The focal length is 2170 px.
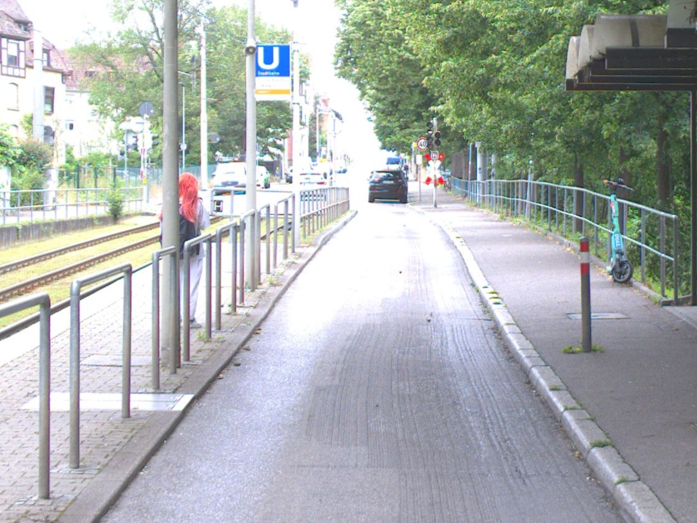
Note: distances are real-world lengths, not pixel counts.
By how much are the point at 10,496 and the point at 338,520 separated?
1.59 meters

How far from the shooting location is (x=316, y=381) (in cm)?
1588

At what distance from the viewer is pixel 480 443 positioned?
490 inches

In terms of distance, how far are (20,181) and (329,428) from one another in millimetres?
56735

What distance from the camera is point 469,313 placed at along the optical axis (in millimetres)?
22913

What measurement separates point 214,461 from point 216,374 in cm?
438

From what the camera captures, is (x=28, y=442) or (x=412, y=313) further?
(x=412, y=313)

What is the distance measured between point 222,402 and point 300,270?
14188 mm

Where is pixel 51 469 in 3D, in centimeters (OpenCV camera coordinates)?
(-148, 103, 1090)

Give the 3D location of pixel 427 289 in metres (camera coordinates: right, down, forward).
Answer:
(0.95, 0.33, 26.11)

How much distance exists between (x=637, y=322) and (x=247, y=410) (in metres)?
7.50

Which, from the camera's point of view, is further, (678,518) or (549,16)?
(549,16)

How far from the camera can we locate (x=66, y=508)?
980cm

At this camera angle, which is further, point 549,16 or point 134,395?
point 549,16

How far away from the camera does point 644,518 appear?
31.9ft

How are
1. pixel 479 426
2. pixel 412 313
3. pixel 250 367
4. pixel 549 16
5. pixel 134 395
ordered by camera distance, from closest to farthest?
pixel 479 426
pixel 134 395
pixel 250 367
pixel 412 313
pixel 549 16

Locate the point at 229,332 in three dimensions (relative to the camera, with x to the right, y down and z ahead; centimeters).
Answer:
(-104, 61, 1899)

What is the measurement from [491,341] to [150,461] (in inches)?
343

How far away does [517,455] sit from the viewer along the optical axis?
1198 centimetres

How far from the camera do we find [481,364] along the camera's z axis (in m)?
17.4

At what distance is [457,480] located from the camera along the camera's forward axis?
10.8 metres

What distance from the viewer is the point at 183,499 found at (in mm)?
10218

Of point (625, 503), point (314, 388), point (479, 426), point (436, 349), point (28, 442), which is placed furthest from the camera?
point (436, 349)
